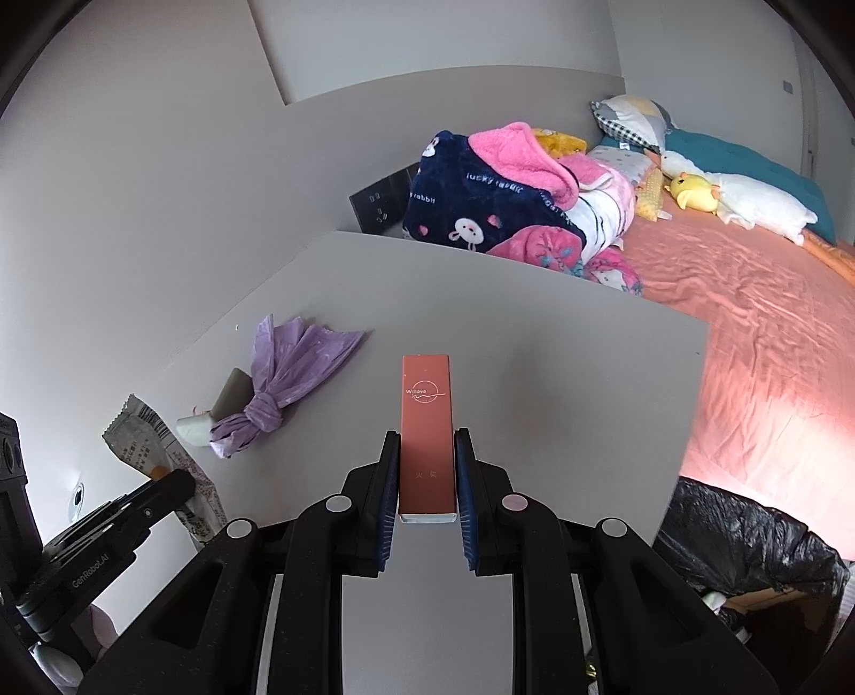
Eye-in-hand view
**The orange box or the yellow plush at (556, 143), which one's closer?**
orange box

**Before I do anything, I need to know how wide the orange box is. [millimeters] Roughly is fine. Just the number.**
18

**For the log: distance between the orange box at (428, 500) and the yellow plush at (556, 143)? [millimeters] Roughly is fine. Just the number.**
676

